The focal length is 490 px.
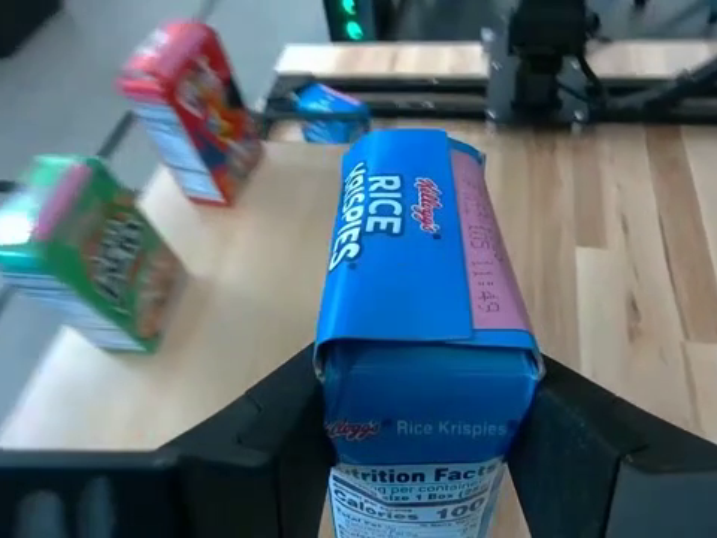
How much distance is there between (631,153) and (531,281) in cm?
23.4

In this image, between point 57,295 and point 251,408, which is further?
point 57,295

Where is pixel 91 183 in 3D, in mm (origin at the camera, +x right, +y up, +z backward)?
(-154, 50, -284)

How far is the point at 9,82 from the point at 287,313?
3.11 metres

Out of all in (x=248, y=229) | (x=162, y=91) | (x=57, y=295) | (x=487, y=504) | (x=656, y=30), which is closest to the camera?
(x=487, y=504)

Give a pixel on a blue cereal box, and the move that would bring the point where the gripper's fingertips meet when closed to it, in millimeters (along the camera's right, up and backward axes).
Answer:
(411,256), offset (-5, 22, 22)

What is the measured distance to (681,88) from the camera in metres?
0.56

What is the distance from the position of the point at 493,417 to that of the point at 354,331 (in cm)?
2.8

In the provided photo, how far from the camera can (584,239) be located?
52.0 cm

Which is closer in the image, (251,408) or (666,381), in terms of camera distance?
(251,408)

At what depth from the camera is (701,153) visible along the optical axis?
0.56 m

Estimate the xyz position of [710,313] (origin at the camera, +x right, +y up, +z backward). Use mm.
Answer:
(339, -42, -449)

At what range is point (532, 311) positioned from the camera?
0.48m

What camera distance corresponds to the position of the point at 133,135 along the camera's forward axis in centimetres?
222.3

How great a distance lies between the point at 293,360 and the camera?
0.09 metres

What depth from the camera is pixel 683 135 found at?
58.5 centimetres

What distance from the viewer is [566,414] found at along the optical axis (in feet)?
0.22

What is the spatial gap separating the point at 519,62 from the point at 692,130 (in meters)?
0.24
